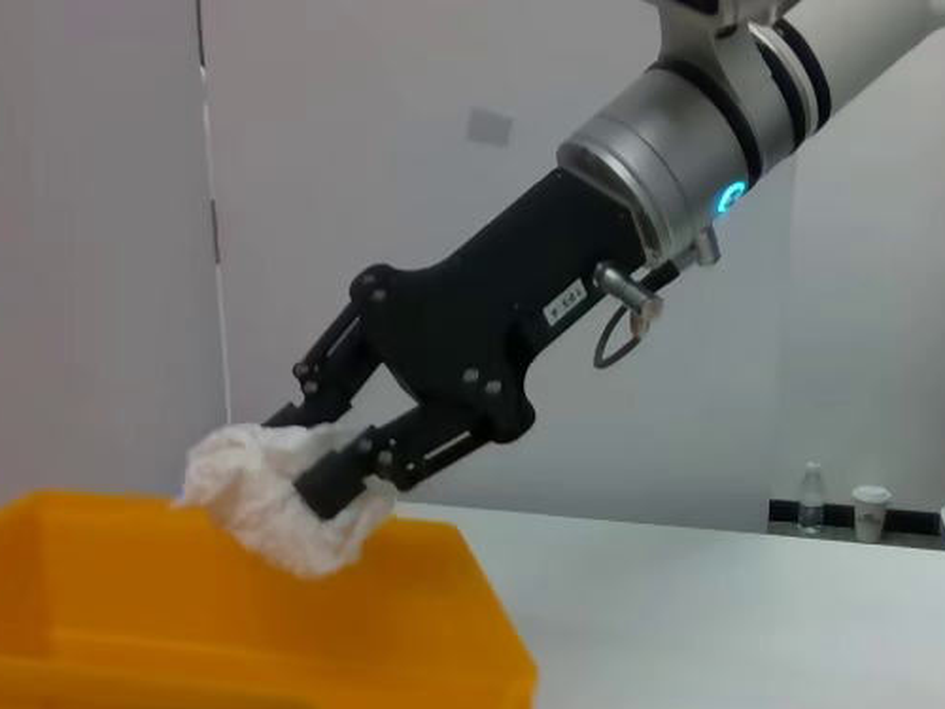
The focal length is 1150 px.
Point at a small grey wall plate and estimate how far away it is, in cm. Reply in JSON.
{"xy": [488, 127], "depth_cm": 77.1}
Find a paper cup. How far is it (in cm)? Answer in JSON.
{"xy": [870, 513], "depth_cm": 279.8}
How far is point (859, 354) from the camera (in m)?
2.67
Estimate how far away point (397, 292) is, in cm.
37.9
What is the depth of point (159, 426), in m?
0.74
